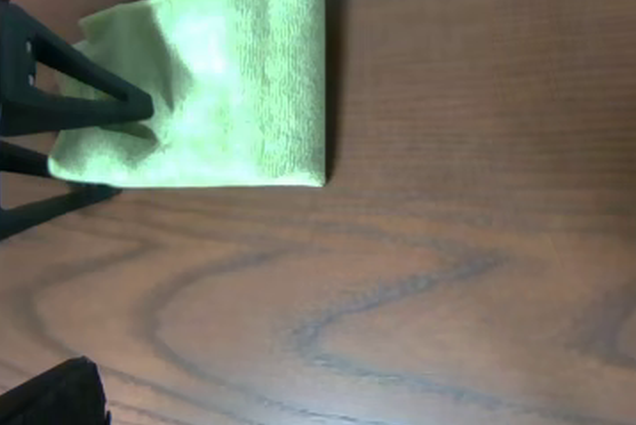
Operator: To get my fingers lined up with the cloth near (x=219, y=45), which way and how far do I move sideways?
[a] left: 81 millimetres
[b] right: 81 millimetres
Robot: [a] left: 81 millimetres
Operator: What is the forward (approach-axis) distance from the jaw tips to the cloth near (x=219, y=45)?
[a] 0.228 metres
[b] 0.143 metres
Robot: [a] 0.228 metres
